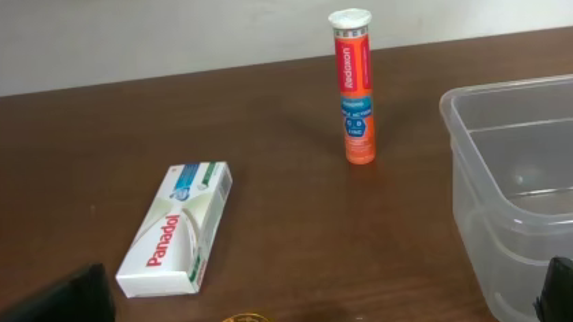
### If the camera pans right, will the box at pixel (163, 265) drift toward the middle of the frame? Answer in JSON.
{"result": "no"}

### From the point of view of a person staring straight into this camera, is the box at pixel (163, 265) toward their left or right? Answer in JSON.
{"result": "right"}

